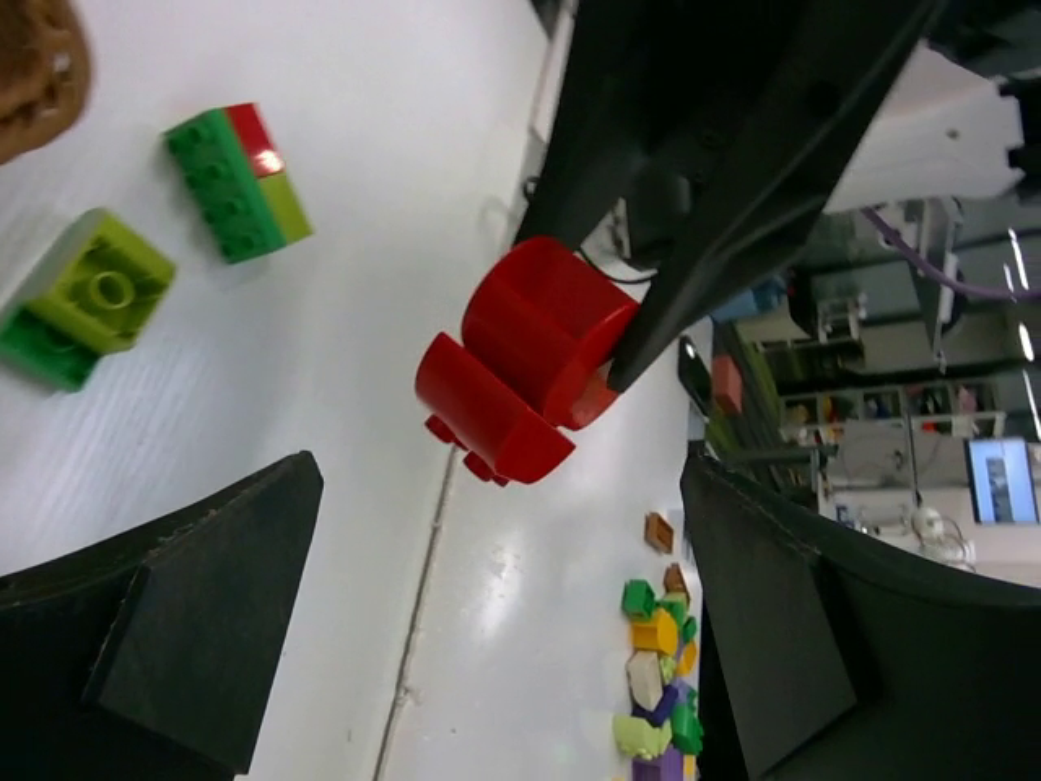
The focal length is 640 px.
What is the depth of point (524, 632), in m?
0.489
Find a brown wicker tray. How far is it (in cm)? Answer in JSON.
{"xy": [44, 57], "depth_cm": 18.7}
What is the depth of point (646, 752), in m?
0.601
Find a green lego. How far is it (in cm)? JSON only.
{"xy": [44, 353], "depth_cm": 22.3}
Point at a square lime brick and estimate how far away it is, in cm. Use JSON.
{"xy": [100, 283], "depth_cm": 22.8}
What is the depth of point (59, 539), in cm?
23.0
